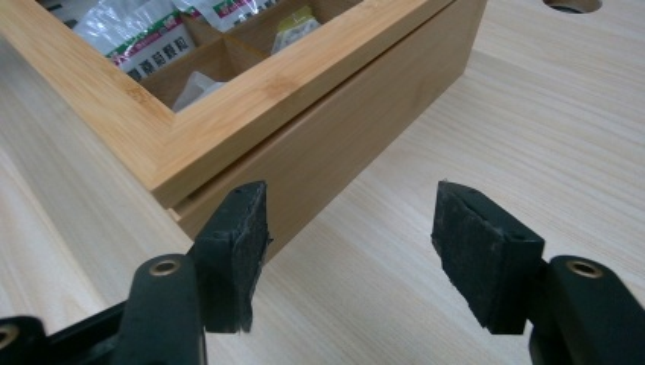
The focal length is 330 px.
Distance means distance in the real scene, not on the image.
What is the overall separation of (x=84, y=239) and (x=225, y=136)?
150 millimetres

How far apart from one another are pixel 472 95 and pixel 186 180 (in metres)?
0.218

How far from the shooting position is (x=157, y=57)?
183 mm

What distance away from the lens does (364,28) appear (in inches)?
5.61

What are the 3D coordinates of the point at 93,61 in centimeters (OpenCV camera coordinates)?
(-9.6, -5.1, 13.8)

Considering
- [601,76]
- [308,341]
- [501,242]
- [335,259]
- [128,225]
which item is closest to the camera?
[501,242]

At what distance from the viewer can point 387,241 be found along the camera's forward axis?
0.596 feet

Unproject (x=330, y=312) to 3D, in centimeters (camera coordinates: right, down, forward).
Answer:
(0.4, 6.4, 16.2)

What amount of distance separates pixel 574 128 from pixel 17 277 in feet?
1.157

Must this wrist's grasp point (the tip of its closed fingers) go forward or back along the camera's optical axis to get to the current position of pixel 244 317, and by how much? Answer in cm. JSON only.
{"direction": "back", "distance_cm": 4.2}

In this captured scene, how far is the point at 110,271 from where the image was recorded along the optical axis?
18.3 cm

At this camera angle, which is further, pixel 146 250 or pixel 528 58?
pixel 528 58

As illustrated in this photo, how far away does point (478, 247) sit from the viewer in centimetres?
7.8

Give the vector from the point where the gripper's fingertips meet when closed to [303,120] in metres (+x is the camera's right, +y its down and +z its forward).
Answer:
(-0.016, -0.031, 0.022)

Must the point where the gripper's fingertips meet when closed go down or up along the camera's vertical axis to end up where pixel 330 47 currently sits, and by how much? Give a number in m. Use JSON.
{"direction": "up", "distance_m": 0.061}

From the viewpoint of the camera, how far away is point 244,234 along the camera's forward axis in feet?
0.230

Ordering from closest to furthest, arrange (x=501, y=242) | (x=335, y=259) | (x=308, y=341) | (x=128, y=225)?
(x=501, y=242)
(x=308, y=341)
(x=335, y=259)
(x=128, y=225)

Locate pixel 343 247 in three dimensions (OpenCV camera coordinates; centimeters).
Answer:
(1.2, 3.6, 18.1)

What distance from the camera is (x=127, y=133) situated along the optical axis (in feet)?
0.363

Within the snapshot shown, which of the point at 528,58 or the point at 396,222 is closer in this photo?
the point at 396,222

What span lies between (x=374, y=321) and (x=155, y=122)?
0.420 feet

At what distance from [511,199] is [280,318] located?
0.145 meters

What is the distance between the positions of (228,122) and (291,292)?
0.097m

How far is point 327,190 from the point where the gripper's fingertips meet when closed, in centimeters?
7.6

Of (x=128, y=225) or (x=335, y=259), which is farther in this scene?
(x=128, y=225)

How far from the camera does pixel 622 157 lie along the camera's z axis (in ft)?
0.664

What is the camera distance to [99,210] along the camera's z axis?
0.682 ft
